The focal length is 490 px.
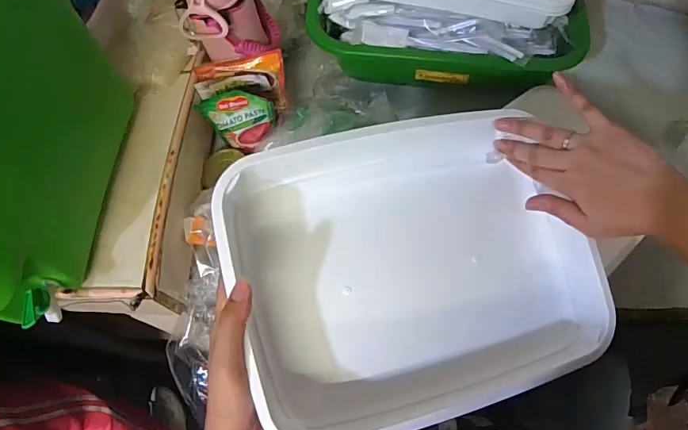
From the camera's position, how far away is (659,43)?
716mm

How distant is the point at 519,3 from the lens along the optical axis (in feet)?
1.74

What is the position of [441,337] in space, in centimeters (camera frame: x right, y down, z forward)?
(8.2, 10.4, 40.0)

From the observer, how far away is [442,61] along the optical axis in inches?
24.08

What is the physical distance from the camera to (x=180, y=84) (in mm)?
612

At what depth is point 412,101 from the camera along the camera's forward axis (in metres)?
0.69

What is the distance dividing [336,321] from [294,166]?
0.14m

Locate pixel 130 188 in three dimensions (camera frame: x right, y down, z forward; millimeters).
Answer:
(-263, -40, 561)

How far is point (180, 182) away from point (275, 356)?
29.4cm

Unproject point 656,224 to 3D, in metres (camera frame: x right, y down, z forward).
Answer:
(0.234, -0.001, 0.314)

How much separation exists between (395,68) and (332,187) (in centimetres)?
30.7

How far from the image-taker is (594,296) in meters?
0.38

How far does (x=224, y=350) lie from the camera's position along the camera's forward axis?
1.072 feet

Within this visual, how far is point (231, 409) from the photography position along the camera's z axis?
324mm

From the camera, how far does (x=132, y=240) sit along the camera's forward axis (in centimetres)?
53.5
